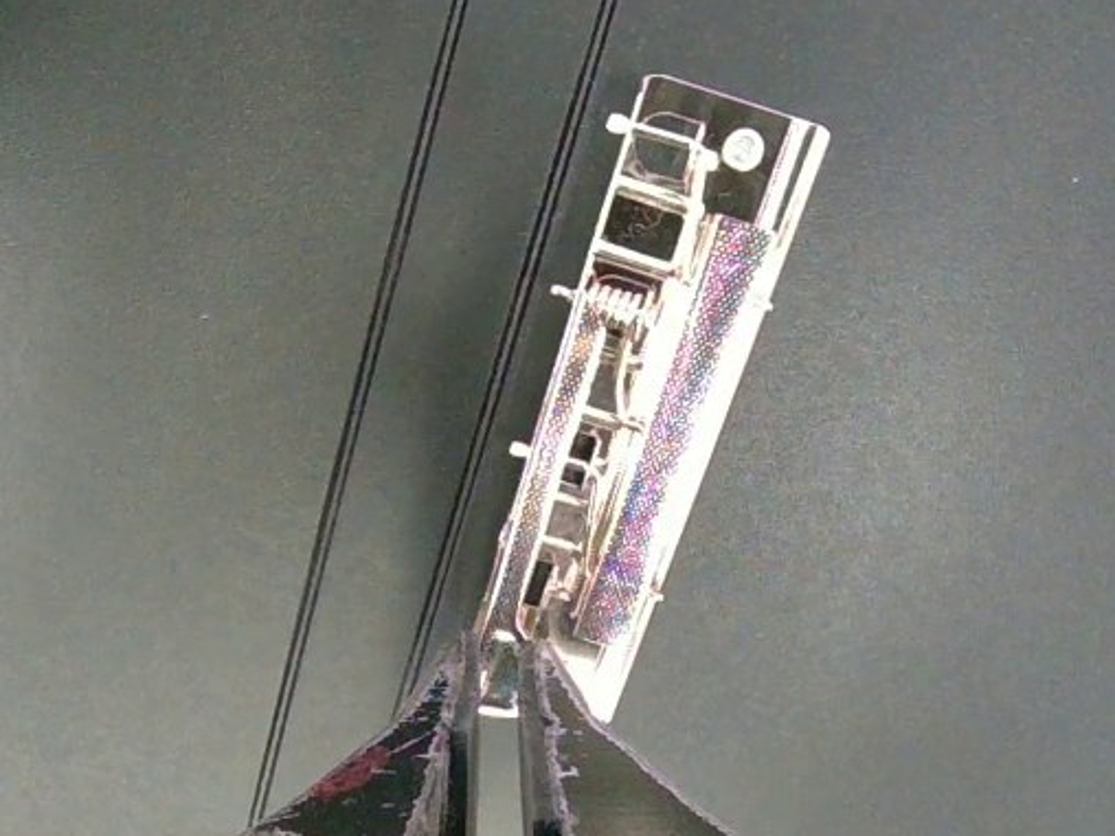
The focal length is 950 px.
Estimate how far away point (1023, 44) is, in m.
0.13
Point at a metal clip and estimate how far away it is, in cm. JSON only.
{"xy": [716, 159], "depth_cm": 13.7}
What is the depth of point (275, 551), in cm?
15.7
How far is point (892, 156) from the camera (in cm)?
13.8
